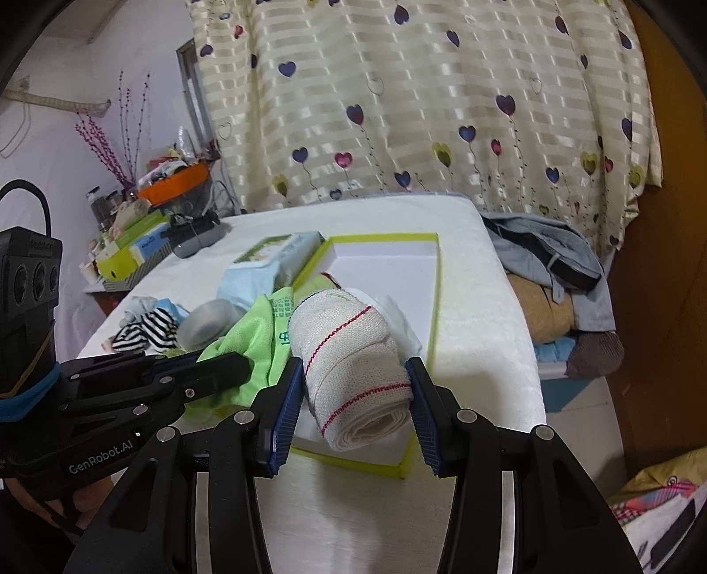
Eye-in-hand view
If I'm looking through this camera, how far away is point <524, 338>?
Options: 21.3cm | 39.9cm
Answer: 21.3cm
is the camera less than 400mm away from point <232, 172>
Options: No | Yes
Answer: No
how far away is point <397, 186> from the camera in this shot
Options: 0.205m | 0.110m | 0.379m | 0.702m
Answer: 0.702m
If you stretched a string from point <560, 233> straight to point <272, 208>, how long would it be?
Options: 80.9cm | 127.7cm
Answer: 80.9cm
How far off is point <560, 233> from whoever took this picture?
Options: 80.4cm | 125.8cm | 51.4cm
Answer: 51.4cm
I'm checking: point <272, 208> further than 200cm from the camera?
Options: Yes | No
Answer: No
